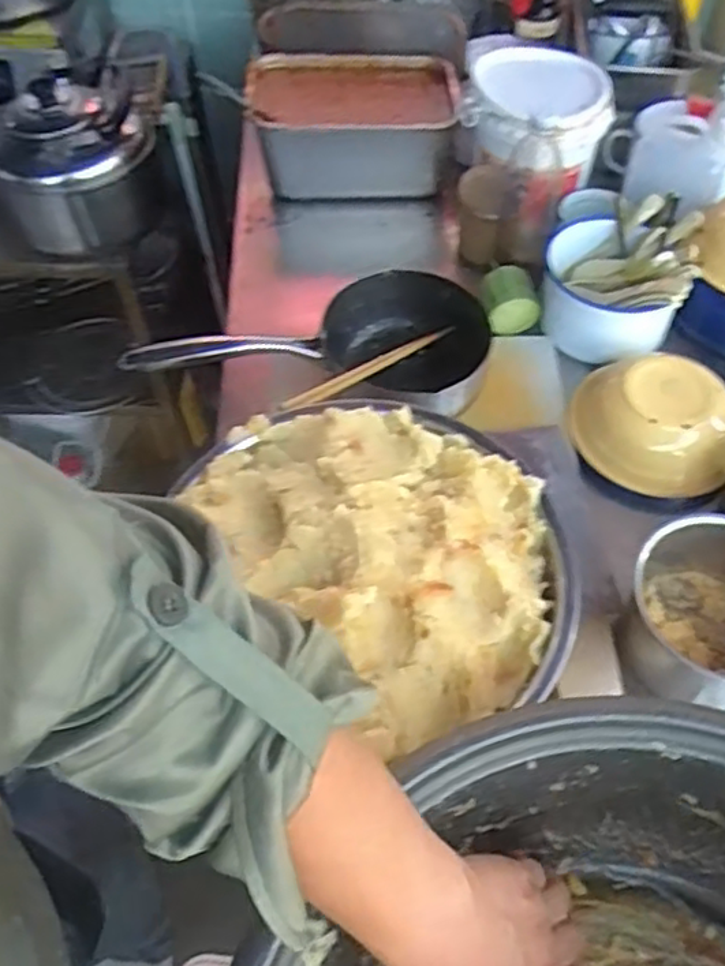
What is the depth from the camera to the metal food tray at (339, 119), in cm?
104.9
